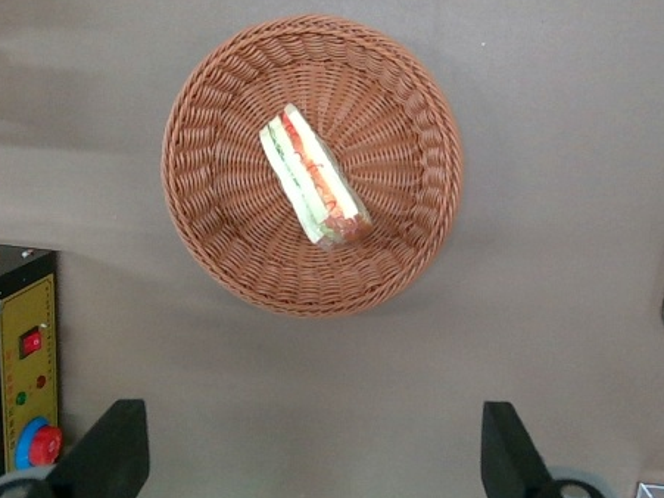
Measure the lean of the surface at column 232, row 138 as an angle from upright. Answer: approx. 82 degrees
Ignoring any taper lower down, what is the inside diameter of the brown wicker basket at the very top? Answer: approx. 27.5cm
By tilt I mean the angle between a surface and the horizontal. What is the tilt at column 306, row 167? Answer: approx. 40 degrees
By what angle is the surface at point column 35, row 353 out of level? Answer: approx. 89 degrees
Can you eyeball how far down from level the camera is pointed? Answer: approx. 75 degrees
